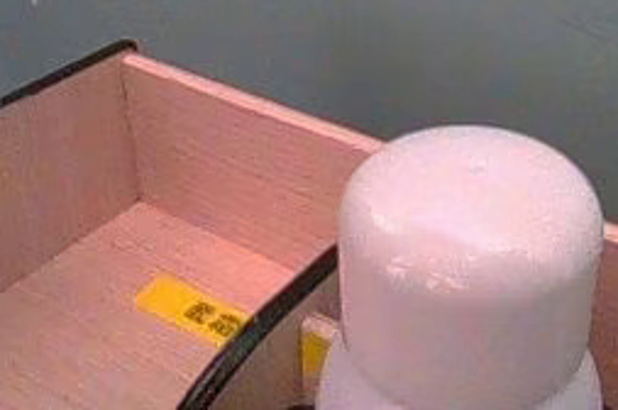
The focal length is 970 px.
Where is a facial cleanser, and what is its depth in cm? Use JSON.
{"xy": [460, 357], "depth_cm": 11.4}
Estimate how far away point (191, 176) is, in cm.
29.8
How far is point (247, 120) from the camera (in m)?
0.272
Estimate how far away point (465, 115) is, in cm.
33.4
